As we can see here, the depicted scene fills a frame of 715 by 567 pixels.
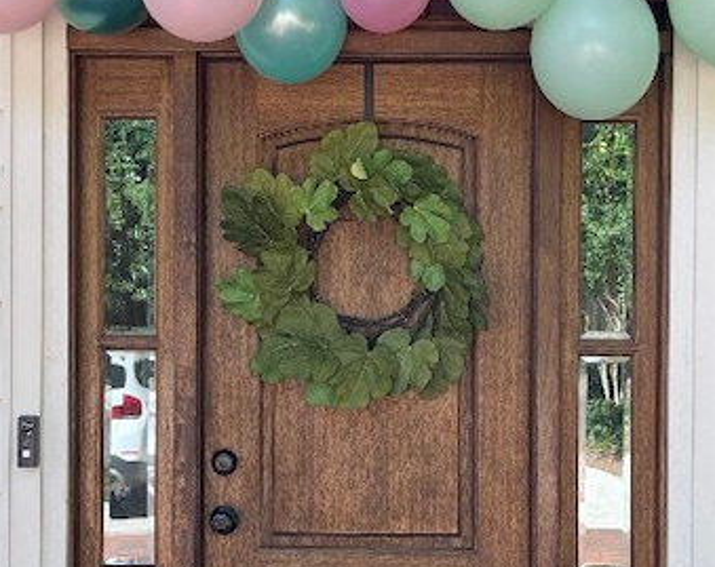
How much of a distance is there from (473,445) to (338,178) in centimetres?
62

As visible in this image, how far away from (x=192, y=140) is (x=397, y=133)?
43 cm

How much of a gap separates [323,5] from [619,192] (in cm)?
76

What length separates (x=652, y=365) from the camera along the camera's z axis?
2703mm

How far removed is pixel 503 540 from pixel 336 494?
1.19ft

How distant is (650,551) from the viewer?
2.68 metres

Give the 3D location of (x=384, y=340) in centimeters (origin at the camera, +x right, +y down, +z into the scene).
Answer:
(6, 12, 268)

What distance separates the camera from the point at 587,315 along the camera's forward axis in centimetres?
273

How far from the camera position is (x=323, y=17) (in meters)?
2.41

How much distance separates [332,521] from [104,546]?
0.48m

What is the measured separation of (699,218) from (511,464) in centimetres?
63

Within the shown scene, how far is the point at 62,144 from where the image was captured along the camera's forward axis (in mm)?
2667

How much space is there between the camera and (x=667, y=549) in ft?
8.60

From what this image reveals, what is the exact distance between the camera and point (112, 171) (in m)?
2.75

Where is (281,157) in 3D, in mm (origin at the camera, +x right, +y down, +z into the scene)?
(-160, -265, 2759)

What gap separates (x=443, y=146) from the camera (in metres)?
2.76

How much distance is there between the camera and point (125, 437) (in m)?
2.72

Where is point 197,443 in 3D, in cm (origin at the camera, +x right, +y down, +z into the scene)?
(-33, 33, 270)
